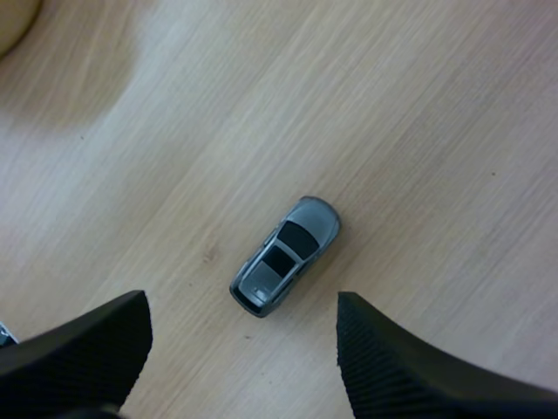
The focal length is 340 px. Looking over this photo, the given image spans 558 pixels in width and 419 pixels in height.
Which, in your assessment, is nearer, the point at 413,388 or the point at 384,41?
the point at 413,388

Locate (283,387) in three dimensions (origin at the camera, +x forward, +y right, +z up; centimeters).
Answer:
(17.6, 0.1, -9.1)

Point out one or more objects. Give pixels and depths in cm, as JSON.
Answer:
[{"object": "small grey car", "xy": [285, 255], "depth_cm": 16.1}, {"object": "counter", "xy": [436, 131], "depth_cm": 17.5}]

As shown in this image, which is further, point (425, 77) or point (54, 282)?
point (54, 282)

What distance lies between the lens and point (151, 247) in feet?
0.647

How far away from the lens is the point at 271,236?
0.549 ft

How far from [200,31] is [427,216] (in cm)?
17.1

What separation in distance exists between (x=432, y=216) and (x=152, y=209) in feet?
0.511

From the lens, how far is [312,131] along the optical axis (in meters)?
0.187

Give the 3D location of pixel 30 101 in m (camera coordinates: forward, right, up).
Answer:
(0.223, -0.168, 0.074)

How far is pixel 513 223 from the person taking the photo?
164 millimetres

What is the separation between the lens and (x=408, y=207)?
174 millimetres

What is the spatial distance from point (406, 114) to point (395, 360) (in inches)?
5.59

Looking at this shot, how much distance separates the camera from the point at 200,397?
0.602 feet

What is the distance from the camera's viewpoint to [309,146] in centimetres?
18.6

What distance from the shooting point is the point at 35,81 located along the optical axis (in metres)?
0.224

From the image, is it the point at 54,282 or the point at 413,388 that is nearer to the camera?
the point at 413,388
